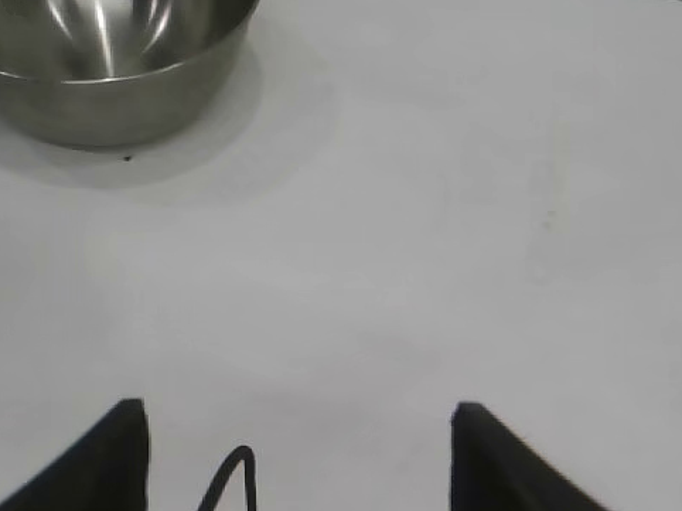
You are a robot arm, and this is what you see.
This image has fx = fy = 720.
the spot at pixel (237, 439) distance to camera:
34.9 centimeters
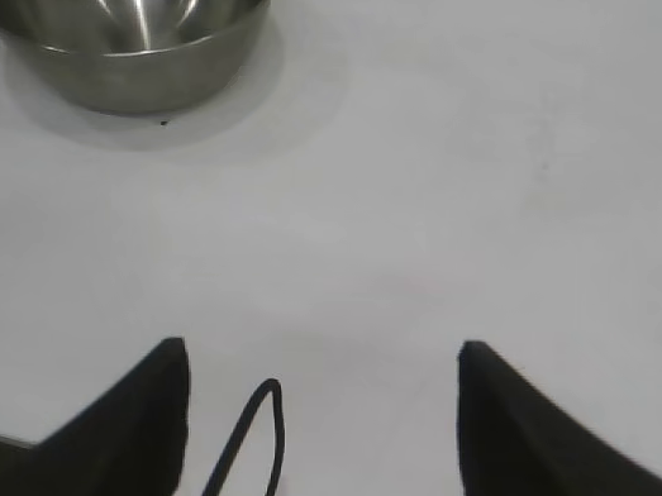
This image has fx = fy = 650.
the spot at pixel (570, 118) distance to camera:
49.4 centimeters
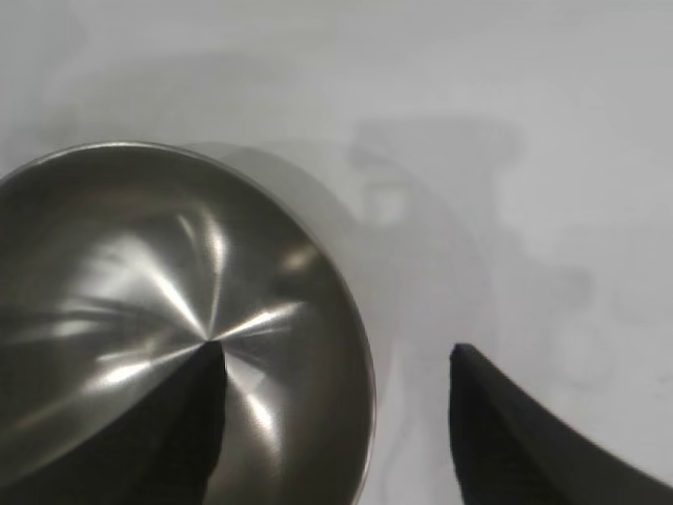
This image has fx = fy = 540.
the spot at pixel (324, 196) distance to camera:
34.9 centimeters
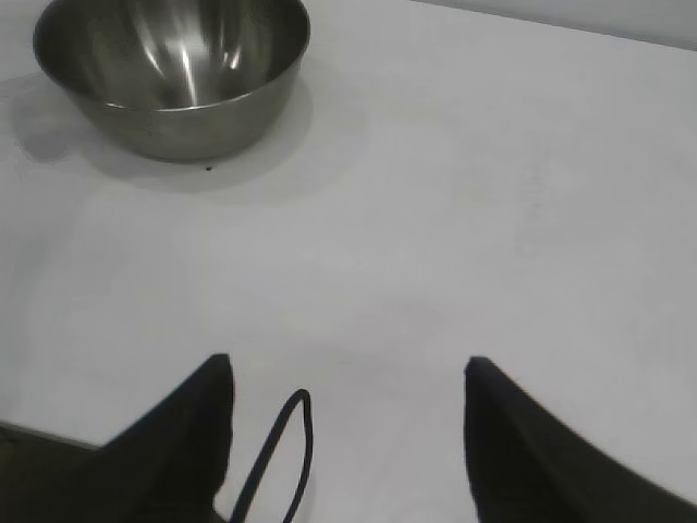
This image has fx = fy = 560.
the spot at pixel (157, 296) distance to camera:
38.4 centimeters
